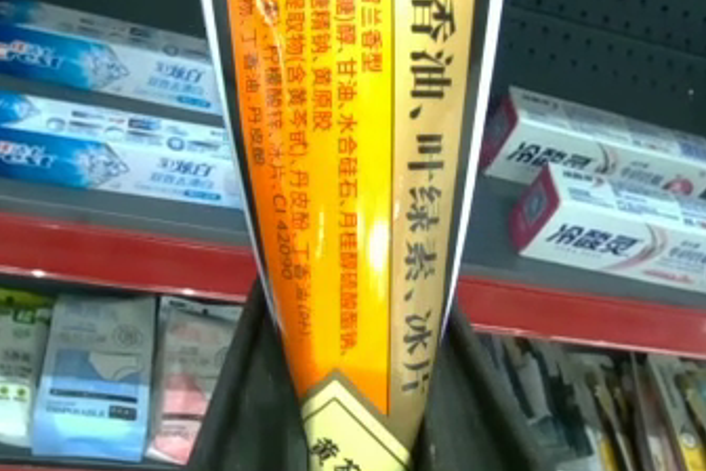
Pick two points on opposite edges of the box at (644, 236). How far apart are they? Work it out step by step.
True size ≈ 6.8 cm
Edge pixels: (635, 278), (655, 188)
Apparent size = √((655 - 635)² + (278 - 188)²) = 92 px
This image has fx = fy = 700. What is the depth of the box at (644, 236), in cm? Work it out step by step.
Distance = focal length × true size / apparent size = 700 × 6.8 / 92 = 51.7 cm
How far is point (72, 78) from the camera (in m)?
0.491
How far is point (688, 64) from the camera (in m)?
0.717
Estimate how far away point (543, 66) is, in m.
0.696
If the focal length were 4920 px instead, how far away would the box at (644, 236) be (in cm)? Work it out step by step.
Distance = focal length × true size / apparent size = 4920 × 6.8 / 92 = 363.7 cm
